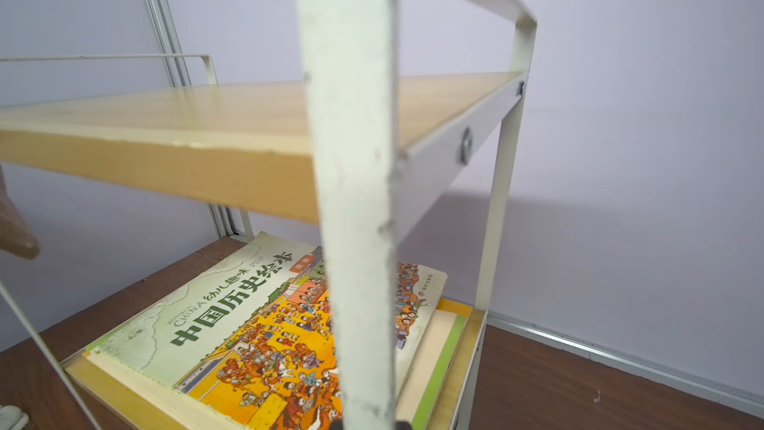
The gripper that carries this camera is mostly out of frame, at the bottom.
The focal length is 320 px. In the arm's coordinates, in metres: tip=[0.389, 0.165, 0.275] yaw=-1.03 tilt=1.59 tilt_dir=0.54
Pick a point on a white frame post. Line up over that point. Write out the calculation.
White frame post: at (348, 209)
Spot straight below the gripper: below the picture
Gap right in the picture ~ 0.005 m
Gap up in the picture ~ -0.019 m, after correcting for the viewing angle (in raw pixels, the point is above the landing spot)
Picture right, in the arm's axes = (cos(yaw), sin(yaw)) = (cos(-1.03), sin(-1.03)) = (0.515, -0.857)
Picture up, in the arm's axes = (-sin(yaw), cos(yaw)) = (0.857, 0.515)
Move = gap right * picture right + gap up * picture up = 0.005 * (0.515, -0.857) + (-0.019) * (0.857, 0.515) = (-0.014, -0.014) m
Target = tip + move = (0.389, 0.165) + (-0.014, -0.014) = (0.375, 0.151) m
Distance to move = sqrt((-0.014)**2 + (-0.014)**2) = 0.01980 m
Lined up already (within 0.02 m)? 0.01980 < 0.02, so yes
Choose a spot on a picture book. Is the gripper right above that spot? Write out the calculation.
Picture book: at (260, 336)
Spot straight below the gripper: below the picture
Gap right in the picture ~ -0.080 m
Gap up in the picture ~ 0.138 m
Picture right, in the arm's axes = (cos(yaw), sin(yaw)) = (cos(-1.03), sin(-1.03)) = (0.515, -0.857)
Picture up, in the arm's axes = (-sin(yaw), cos(yaw)) = (0.857, 0.515)
Move = gap right * picture right + gap up * picture up = -0.080 * (0.515, -0.857) + 0.138 * (0.857, 0.515) = (0.077, 0.140) m
Target = tip + move = (0.389, 0.165) + (0.077, 0.140) = (0.466, 0.305) m
Distance to move = sqrt(0.077**2 + 0.140**2) = 0.160 m
Lined up (within 0.02 m)? 0.160 >= 0.02, so no
